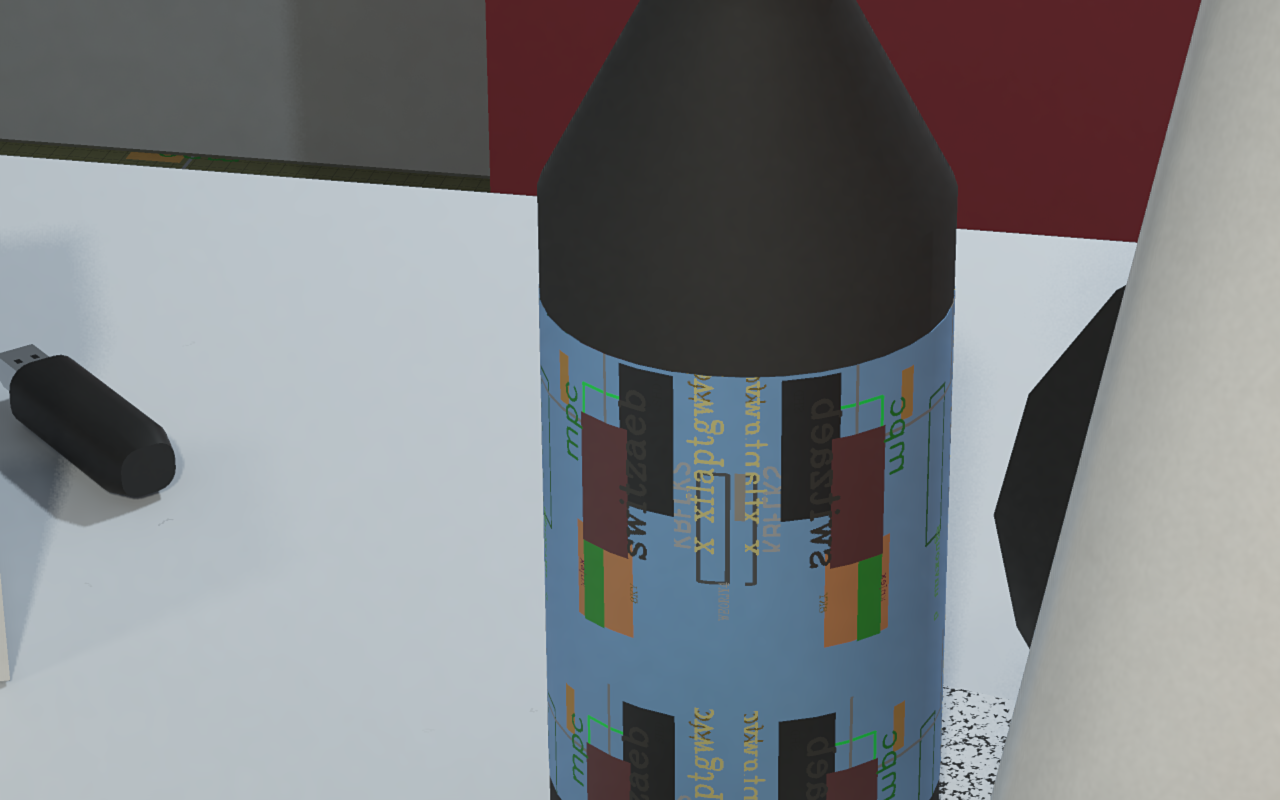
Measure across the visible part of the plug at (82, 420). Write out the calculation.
True size ≈ 1.5 cm
Opposite edges: (59, 452), (108, 387)
Size in pixels = √((108 − 59)² + (452 − 387)²) = 81 px
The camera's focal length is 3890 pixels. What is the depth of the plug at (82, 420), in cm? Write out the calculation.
Depth = focal length × true size ÷ size in pixels = 3890 × 1.5 ÷ 81 = 72.0 cm
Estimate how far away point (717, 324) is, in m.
0.535
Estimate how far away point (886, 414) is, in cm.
54.8
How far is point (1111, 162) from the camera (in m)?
2.255
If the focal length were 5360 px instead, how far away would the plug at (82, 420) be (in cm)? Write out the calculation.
Depth = focal length × true size ÷ size in pixels = 5360 × 1.5 ÷ 81 = 99.3 cm
